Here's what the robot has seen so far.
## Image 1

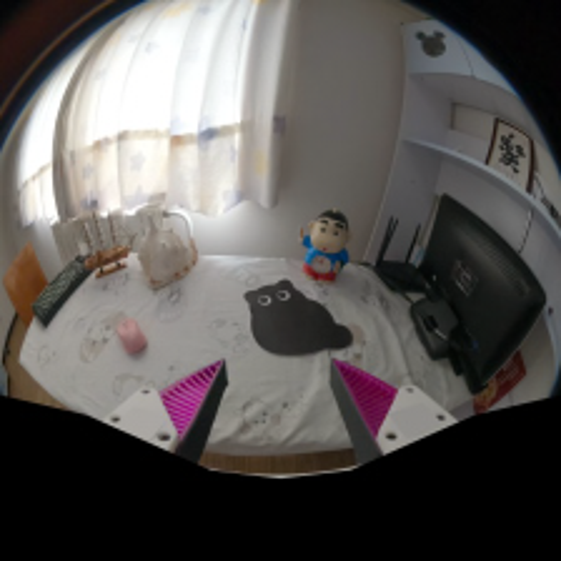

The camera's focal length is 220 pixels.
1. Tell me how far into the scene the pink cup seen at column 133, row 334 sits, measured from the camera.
~409 mm
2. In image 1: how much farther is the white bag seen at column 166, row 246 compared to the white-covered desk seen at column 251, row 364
~86 mm
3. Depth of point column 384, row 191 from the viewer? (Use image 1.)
~831 mm
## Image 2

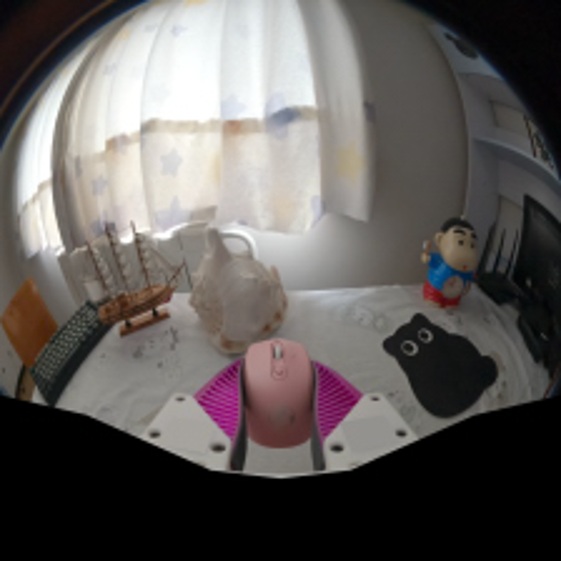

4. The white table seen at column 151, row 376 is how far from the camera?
~301 mm
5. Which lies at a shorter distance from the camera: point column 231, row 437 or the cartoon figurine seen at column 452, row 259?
point column 231, row 437
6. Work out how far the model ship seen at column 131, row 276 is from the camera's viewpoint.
~351 mm
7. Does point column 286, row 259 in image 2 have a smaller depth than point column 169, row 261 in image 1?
no
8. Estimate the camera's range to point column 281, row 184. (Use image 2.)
~499 mm
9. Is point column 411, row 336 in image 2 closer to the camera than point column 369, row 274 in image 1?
yes
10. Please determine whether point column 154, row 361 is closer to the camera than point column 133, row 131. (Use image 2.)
yes
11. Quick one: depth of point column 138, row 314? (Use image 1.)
~492 mm
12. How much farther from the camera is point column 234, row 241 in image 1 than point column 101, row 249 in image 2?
399 mm
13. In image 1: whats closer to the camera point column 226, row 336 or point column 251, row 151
point column 226, row 336
